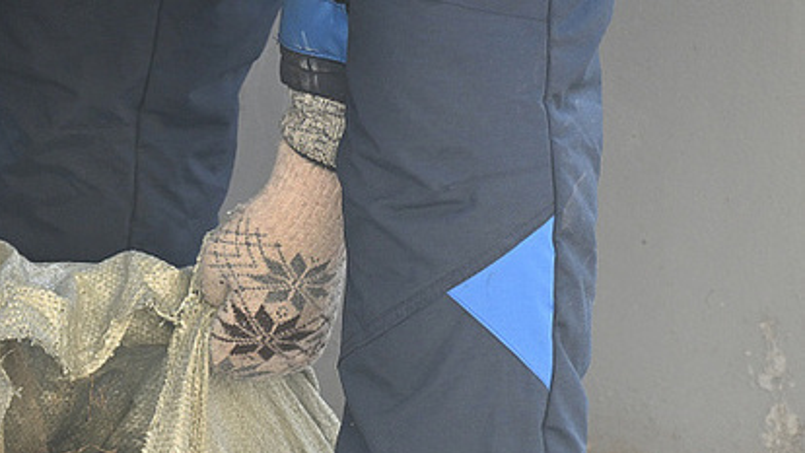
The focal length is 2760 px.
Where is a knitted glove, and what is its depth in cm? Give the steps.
Location: (280, 253)
Endpoints: (247, 376), (323, 98)
Span in pixels = sqrt((323 - 247)**2 + (376 - 98)**2) = 288 px
True span ~ 24.7 cm
Depth = focal length * true span / span in pixels = 2760 * 24.7 / 288 = 236.7 cm
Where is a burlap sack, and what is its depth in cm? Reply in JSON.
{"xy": [86, 409], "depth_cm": 262.8}
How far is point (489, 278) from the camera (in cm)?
218.1
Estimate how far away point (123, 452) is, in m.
2.63
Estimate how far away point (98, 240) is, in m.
2.87
